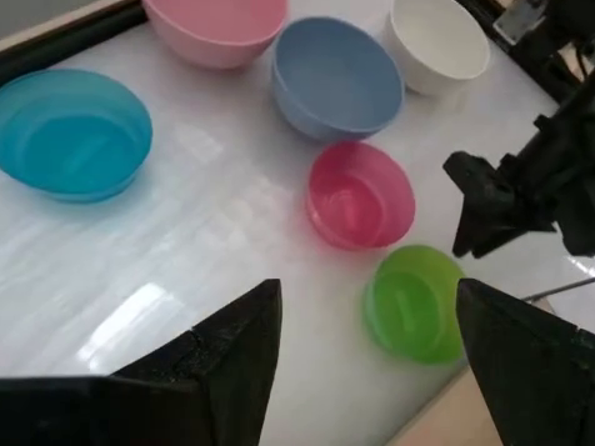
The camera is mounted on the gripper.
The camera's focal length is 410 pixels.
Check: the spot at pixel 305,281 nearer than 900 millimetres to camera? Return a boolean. true
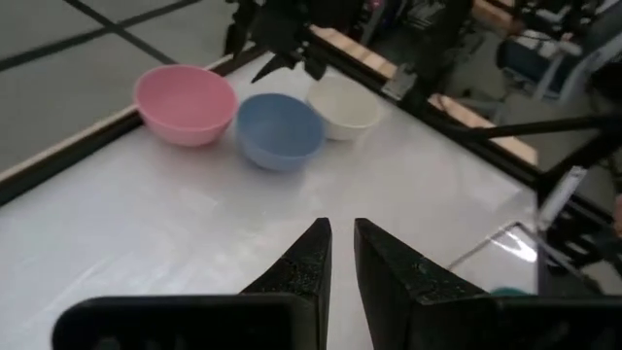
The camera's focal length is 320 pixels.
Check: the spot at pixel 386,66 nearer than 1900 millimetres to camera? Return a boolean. true
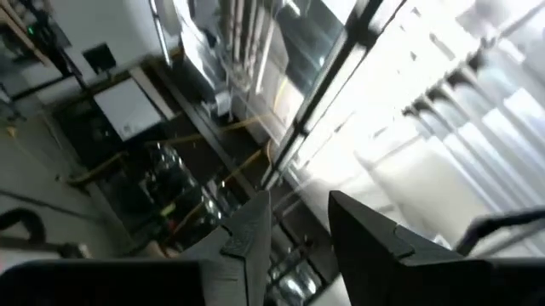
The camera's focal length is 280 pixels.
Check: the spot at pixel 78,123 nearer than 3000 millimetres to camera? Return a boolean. false
